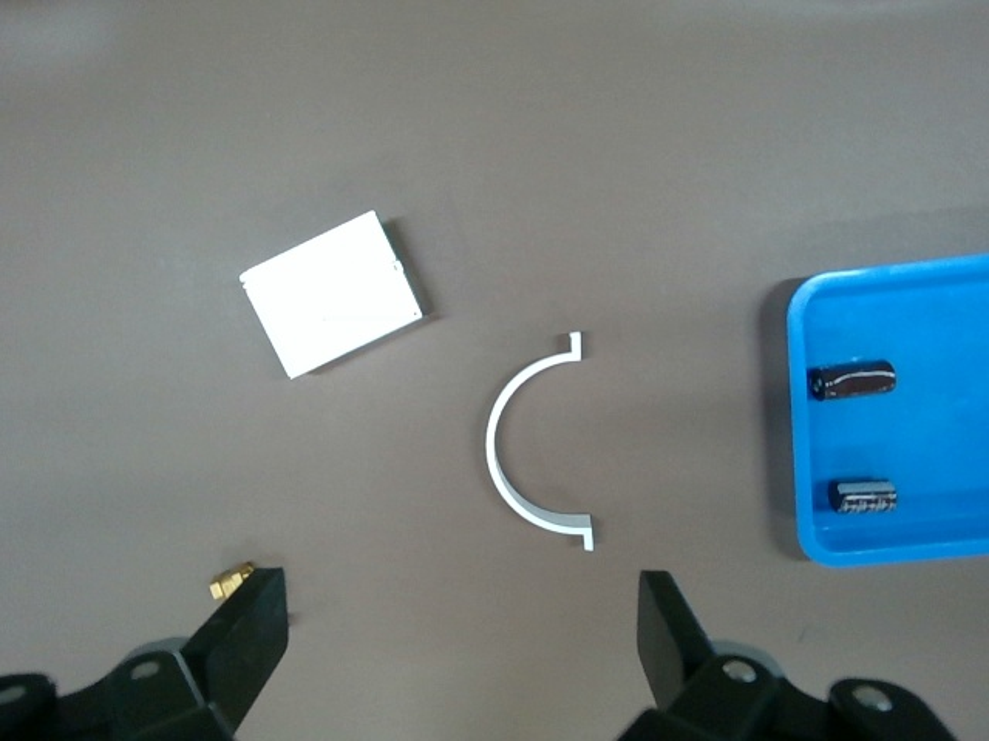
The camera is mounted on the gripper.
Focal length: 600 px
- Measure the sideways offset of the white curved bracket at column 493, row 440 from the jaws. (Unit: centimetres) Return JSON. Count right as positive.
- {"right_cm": 0.5}
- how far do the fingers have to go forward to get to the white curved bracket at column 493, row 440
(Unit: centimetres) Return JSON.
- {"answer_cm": 36.9}
